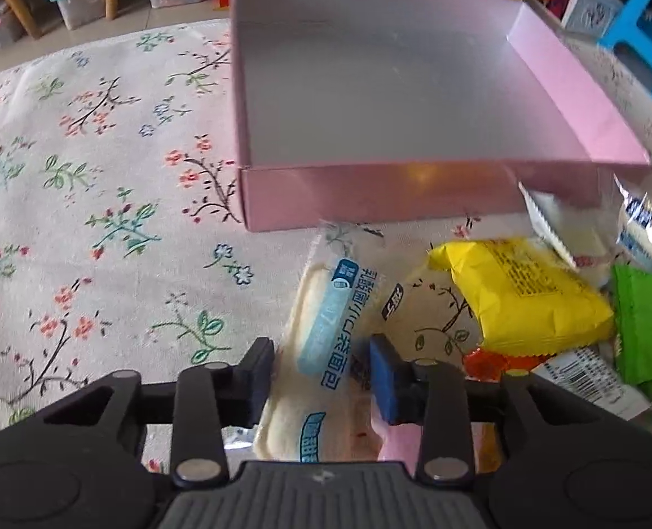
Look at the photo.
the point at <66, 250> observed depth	178 mm.
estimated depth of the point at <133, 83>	238 mm.
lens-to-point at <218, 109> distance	229 mm.
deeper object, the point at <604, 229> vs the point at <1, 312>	The point at <604, 229>.
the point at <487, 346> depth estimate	148 mm.
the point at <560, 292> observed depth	150 mm.
